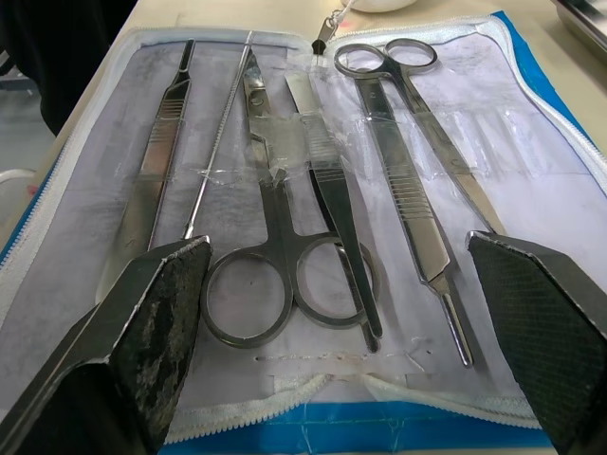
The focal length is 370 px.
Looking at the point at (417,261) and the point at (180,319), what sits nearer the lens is the point at (180,319).
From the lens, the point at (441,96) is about fifteen centimetres away.
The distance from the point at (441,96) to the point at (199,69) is ten centimetres.
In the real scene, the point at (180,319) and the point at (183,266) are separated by one centimetre, point to point.
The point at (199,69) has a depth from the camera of sixteen centimetres.
